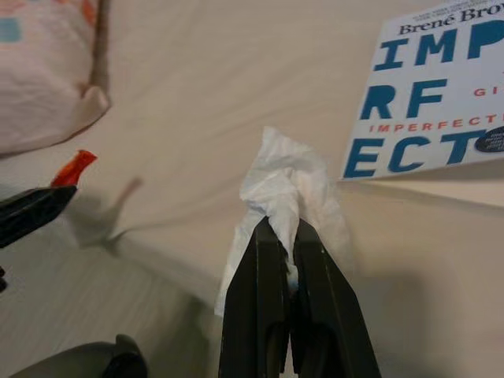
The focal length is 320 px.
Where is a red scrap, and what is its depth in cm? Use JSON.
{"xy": [75, 168], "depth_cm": 27.2}
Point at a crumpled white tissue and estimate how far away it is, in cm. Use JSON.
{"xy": [287, 187], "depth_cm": 10.8}
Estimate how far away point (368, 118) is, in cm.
25.8
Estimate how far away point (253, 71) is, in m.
0.370
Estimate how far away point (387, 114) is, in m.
0.251
